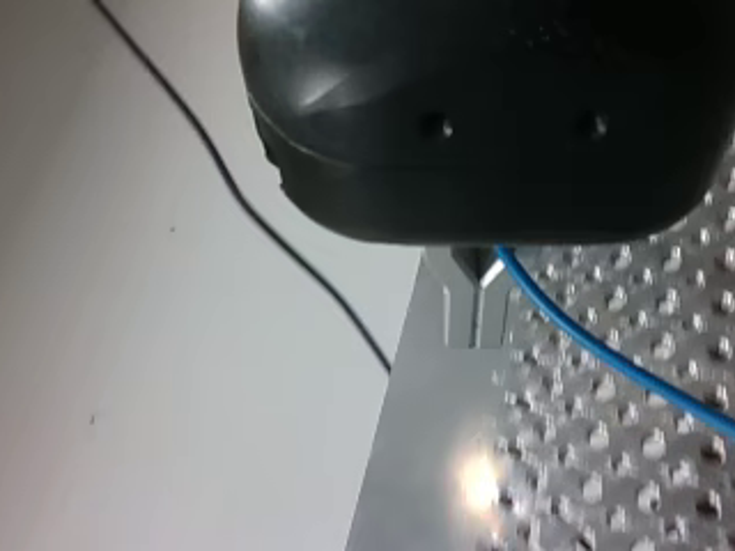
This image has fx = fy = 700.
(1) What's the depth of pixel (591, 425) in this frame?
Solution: Approximately 26.3cm.
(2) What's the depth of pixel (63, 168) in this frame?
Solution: Approximately 129.2cm.
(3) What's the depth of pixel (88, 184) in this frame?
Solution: Approximately 124.5cm.
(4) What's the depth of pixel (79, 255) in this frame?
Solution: Approximately 117.5cm.
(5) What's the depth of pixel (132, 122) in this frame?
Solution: Approximately 127.8cm.
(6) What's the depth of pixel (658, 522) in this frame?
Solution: Approximately 23.8cm.
